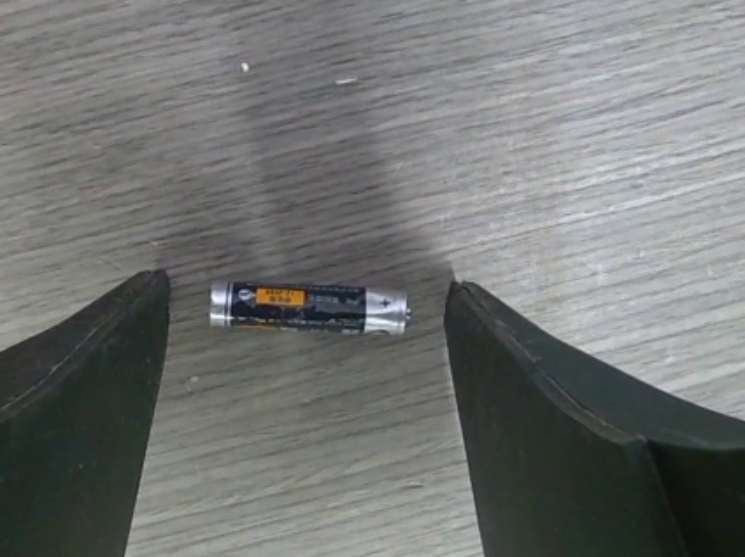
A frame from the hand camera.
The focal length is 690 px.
The dark battery — how long is it?
It measures roughly 4.2 cm.

the depth at the dark battery?
Depth: 14.5 cm.

